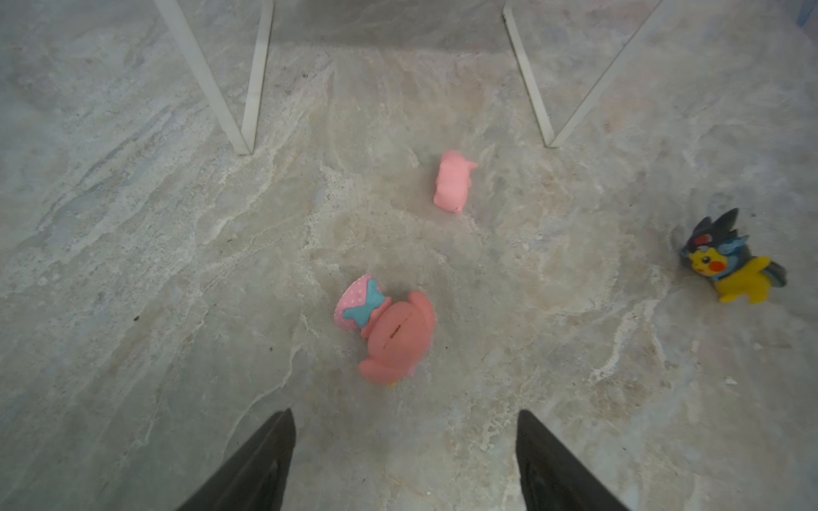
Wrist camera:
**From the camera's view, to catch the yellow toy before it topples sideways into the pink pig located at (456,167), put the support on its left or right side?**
left

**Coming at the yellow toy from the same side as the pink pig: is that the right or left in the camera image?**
left

